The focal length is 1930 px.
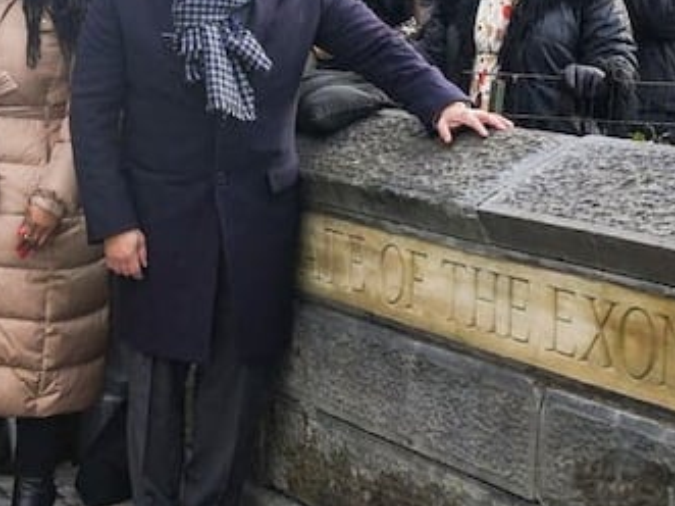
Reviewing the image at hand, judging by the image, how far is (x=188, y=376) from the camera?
213 inches

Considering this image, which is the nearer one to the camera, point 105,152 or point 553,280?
point 553,280

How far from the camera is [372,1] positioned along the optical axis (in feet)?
19.5

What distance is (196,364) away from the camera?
193 inches

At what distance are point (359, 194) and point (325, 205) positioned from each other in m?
0.21

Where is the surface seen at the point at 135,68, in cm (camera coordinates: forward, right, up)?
(478, -50, 46)

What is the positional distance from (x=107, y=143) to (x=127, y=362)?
74 cm

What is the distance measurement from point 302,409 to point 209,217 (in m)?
0.57

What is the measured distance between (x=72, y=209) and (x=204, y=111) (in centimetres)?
52

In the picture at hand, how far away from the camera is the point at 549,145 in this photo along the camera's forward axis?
418cm

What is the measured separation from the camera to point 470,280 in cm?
420

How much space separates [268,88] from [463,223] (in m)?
0.79

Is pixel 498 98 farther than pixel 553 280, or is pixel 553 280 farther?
pixel 498 98

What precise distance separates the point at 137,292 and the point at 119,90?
51 centimetres

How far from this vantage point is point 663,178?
378 centimetres

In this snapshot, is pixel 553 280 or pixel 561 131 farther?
pixel 561 131

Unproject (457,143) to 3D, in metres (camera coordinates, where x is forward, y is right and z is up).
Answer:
(4.42, 0.28, 0.25)

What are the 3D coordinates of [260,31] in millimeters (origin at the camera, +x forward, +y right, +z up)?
(4766, -192, 549)

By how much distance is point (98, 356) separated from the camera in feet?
17.2

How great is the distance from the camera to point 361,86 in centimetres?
494

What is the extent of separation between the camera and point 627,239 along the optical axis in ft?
12.0
